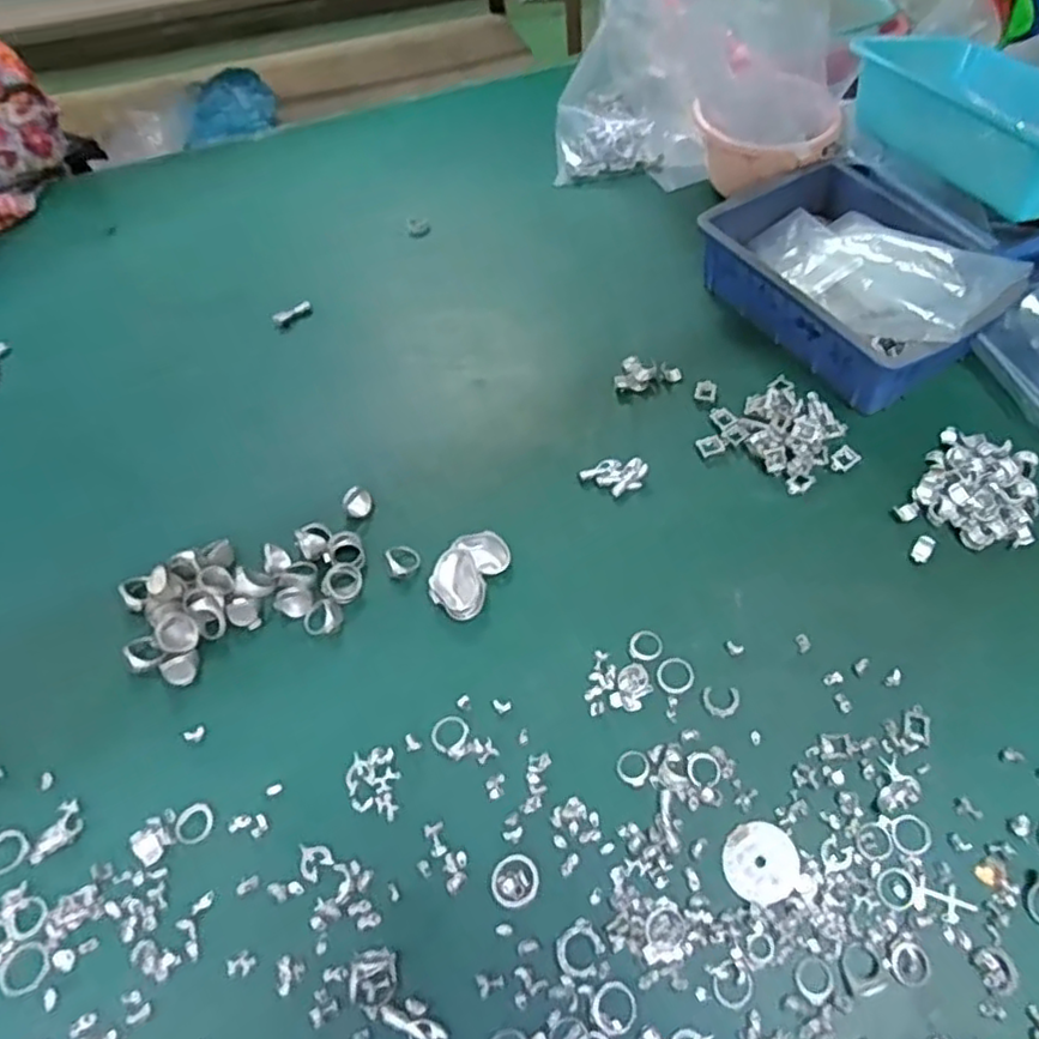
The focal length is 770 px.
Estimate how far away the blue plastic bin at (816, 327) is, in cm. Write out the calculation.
Opposite edges: (743, 194), (952, 363)
Actual size ≈ 24.7 cm
Size in pixels = √((952 − 743)² + (363 − 194)²) = 269 px
Depth = focal length × actual size / size in pixels = 770 × 24.7 / 269 = 70.7 cm
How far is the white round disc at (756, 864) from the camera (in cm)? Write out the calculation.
Opposite edges: (761, 821), (761, 908)
Actual size ≈ 5.0 cm
Size in pixels = 908 − 821 = 87 px
Depth = focal length × actual size / size in pixels = 770 × 5.0 / 87 = 44.3 cm
